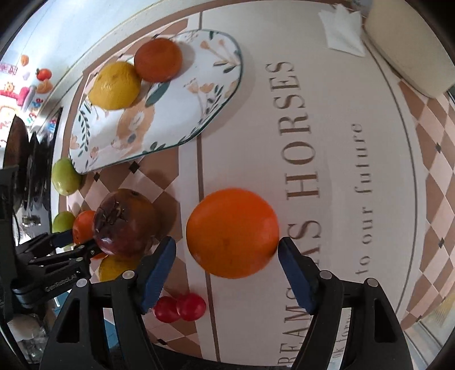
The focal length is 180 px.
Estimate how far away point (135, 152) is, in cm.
15.2
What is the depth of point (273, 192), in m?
0.144
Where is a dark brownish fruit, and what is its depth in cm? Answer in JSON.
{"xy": [125, 221], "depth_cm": 12.2}
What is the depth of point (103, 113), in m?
0.197
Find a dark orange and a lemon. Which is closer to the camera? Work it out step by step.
Dark orange: at (233, 231), depth ≈ 10.5 cm
Lemon: at (116, 88), depth ≈ 13.3 cm
Depths: 10.5 < 13.3
Answer: dark orange
